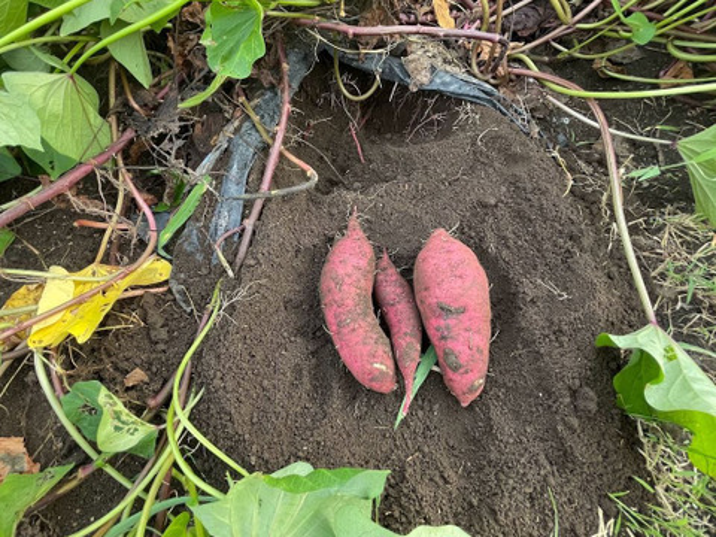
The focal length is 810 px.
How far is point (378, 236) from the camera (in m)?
0.876
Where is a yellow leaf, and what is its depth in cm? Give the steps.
Position in the image: (97, 303)
Endpoints: (30, 346), (163, 260)
Apparent size = sqrt((163 - 30)^2 + (346 - 260)^2) = 158 px
True size ≈ 15.5 cm
Distance from the camera = focal length * true size / apparent size = 810 * 15.5 / 158 = 79.5 cm
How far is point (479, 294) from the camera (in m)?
0.803
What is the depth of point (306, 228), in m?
0.869
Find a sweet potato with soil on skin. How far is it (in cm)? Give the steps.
Position in the image: (355, 311)
Endpoints: (354, 212), (373, 390)
Apparent size = sqrt((373 - 354)^2 + (390 - 212)^2) = 179 px
True size ≈ 17.7 cm
Distance from the camera = focal length * true size / apparent size = 810 * 17.7 / 179 = 80.1 cm
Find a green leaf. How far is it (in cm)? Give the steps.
Position in the image: (108, 421)
Endpoints: (69, 393), (152, 452)
Apparent size = sqrt((152 - 69)^2 + (452 - 393)^2) = 102 px
True size ≈ 9.2 cm
Distance from the camera = focal length * true size / apparent size = 810 * 9.2 / 102 = 73.1 cm
